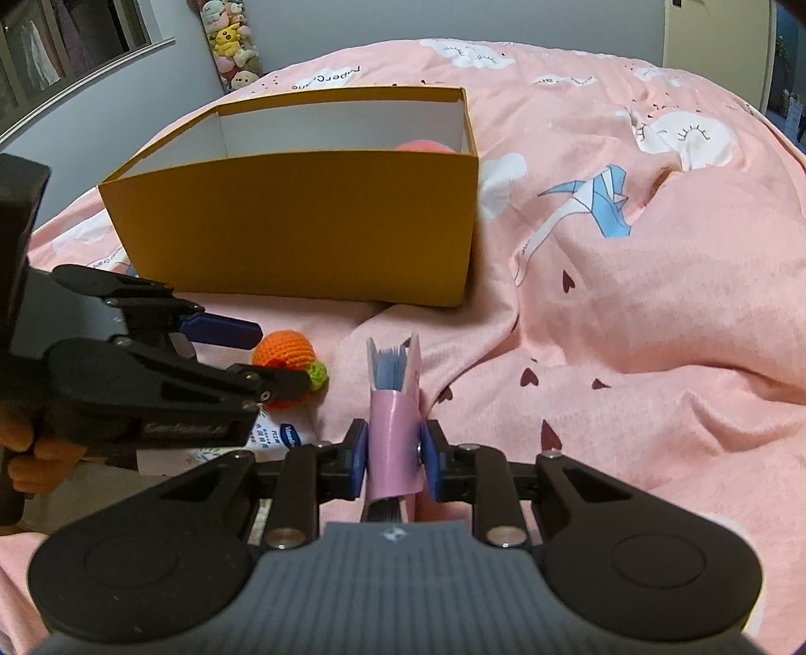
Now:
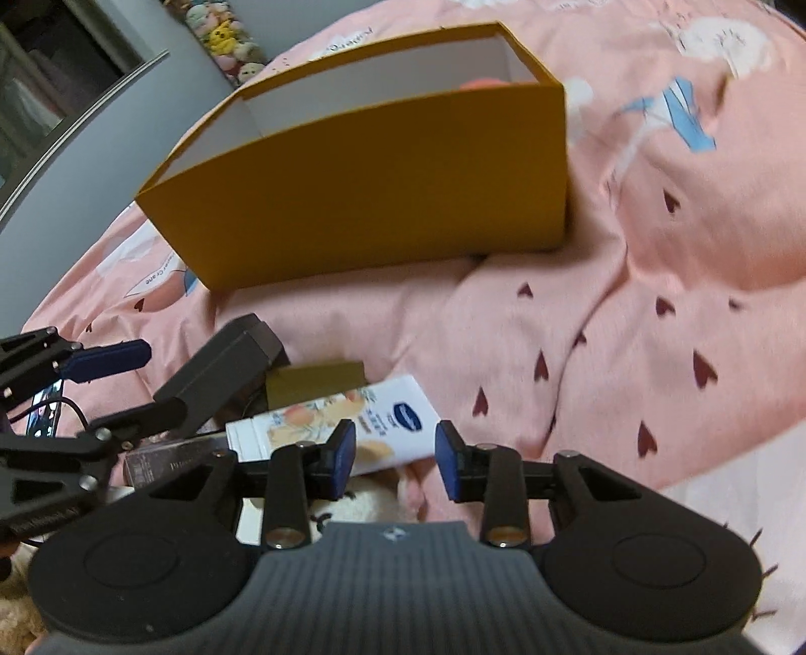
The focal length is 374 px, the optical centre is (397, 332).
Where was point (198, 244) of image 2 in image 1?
[143, 244]
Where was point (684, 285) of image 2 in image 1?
[566, 359]
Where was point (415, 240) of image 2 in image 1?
[328, 280]
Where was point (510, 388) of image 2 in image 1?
hidden
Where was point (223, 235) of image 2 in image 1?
[165, 241]
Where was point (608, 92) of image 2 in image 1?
[542, 171]
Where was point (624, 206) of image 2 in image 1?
[526, 279]
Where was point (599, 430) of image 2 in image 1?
hidden
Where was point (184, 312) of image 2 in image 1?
hidden
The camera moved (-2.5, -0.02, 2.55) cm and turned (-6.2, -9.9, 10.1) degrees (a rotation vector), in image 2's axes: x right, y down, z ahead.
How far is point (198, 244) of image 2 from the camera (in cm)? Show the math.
Same point in image 1: (143, 244)
Lens distortion: too large to triangulate
Depth by eye ≈ 25.9 cm
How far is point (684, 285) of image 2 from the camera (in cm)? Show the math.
Same point in image 1: (566, 359)
Lens distortion: too large to triangulate
Depth by eye ≈ 16.0 cm
